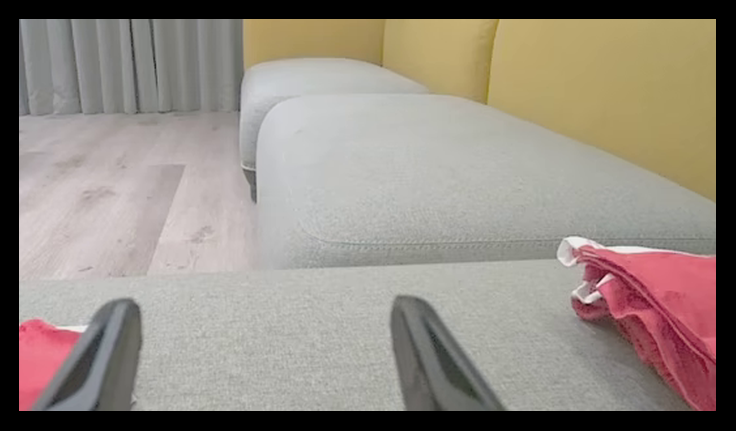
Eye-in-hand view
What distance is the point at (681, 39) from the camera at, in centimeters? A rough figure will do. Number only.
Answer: 104
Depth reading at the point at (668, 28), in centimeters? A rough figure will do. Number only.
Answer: 107
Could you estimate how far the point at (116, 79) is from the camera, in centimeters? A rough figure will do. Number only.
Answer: 353
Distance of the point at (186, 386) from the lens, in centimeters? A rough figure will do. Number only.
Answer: 32
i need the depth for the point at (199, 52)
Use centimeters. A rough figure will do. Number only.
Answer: 360
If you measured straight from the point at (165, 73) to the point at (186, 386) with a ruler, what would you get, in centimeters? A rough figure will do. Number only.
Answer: 354
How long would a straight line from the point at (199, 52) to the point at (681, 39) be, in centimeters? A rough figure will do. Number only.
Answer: 299
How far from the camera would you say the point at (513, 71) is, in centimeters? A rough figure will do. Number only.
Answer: 164
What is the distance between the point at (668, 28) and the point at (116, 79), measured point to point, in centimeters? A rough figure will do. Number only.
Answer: 313
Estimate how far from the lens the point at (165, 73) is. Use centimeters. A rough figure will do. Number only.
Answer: 358
